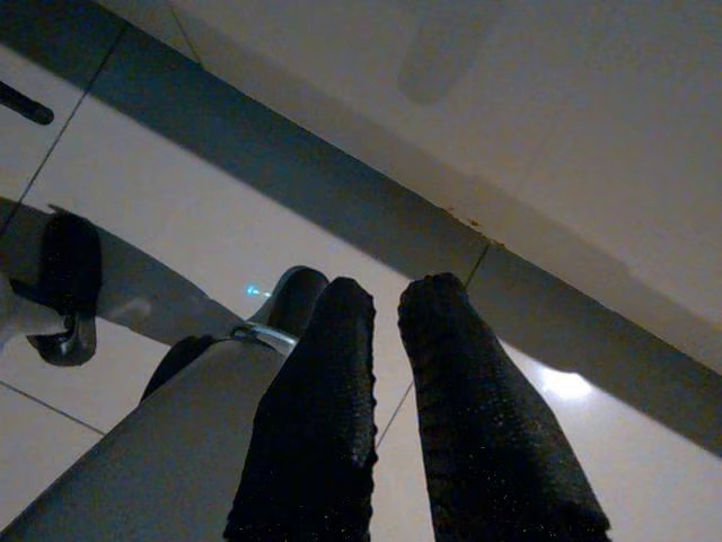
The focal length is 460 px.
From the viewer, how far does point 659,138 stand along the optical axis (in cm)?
22.7

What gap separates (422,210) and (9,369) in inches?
23.63

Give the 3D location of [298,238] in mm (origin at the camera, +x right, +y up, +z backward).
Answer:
(-82, 31, -610)

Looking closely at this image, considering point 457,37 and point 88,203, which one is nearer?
point 457,37

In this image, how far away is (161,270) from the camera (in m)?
0.607

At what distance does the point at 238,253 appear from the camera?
1.986 ft

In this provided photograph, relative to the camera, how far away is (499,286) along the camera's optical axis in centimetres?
63.0

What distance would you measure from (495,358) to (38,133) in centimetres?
71.4

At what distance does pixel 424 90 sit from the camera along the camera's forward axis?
12.34 inches

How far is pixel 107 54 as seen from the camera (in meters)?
0.600

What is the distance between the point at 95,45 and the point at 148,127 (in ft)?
0.417

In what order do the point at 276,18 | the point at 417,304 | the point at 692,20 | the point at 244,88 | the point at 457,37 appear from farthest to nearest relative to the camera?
the point at 244,88, the point at 276,18, the point at 457,37, the point at 692,20, the point at 417,304

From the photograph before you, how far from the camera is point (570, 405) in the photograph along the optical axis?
637 millimetres

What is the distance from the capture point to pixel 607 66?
20.4cm

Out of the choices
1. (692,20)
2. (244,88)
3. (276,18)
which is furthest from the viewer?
(244,88)

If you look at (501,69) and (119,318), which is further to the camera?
(119,318)

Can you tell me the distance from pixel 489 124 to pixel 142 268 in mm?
491

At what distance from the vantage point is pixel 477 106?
0.294m

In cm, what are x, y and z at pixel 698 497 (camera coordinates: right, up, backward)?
(49.0, -34.0, -64.6)

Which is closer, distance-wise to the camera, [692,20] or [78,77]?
[692,20]

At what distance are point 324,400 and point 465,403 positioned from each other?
0.066 feet

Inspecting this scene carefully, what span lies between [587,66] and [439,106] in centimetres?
12.5

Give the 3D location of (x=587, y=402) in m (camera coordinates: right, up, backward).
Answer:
(0.325, -0.201, -0.638)
